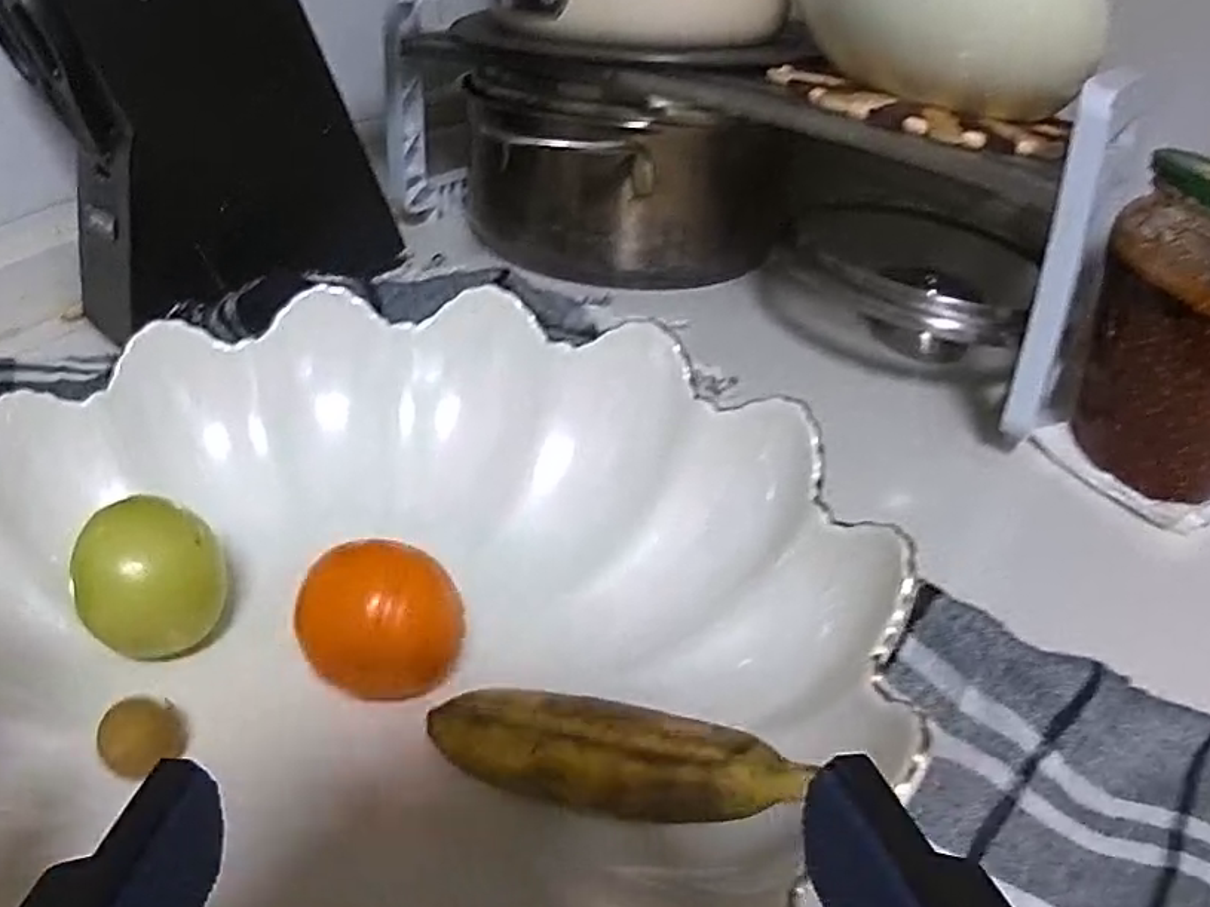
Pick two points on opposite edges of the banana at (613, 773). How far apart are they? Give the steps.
True size ≈ 2.6 cm
Opposite edges: (605, 813), (627, 706)
Apparent size = √((627 - 605)² + (813 - 706)²) = 109 px
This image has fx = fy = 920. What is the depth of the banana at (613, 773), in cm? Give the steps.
Depth = focal length · true size / apparent size = 920 · 2.6 / 109 = 21.9 cm
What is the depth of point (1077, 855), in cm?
20.8
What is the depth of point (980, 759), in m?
0.230
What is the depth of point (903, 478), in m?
0.359
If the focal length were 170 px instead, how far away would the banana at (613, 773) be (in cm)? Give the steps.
Depth = focal length · true size / apparent size = 170 · 2.6 / 109 = 4.1 cm
